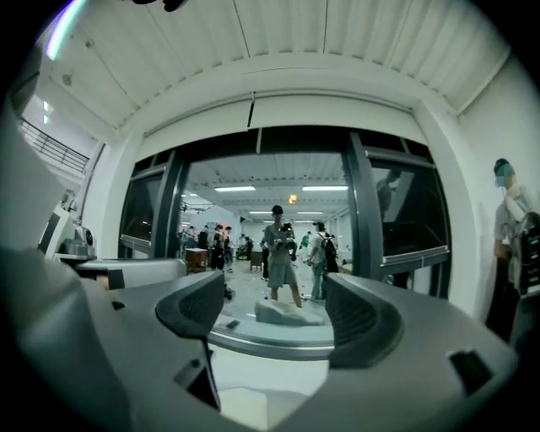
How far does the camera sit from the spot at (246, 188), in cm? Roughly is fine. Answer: I'd say 322 cm.
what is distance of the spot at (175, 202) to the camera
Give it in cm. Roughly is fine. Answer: I'd estimate 106 cm.
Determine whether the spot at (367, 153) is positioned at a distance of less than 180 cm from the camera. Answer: yes
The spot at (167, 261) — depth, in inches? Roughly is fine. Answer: Close to 6 in.
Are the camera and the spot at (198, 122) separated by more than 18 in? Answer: yes
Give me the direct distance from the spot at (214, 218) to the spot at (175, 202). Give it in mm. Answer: It's about 3505 mm.
